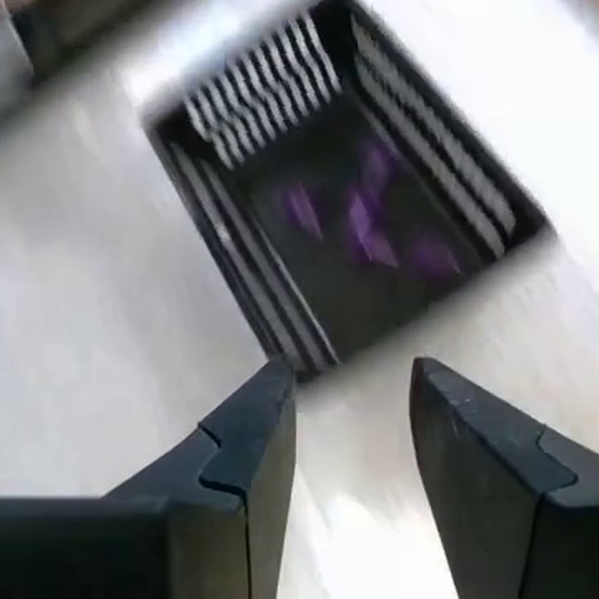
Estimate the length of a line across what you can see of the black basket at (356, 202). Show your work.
Actual size ≈ 14.2 cm
Opposite edges: (246, 51), (422, 310)
Size in the image = √((422 − 246)² + (310 − 51)²) = 313 px
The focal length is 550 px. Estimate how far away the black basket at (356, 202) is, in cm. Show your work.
Depth = focal length × actual size / size in the image = 550 × 14.2 / 313 = 25.0 cm
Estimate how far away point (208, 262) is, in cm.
29.0
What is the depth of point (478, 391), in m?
0.090
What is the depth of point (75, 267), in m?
0.314
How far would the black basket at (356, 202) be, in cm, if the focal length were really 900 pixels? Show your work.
Depth = focal length × actual size / size in the image = 900 × 14.2 / 313 = 40.8 cm
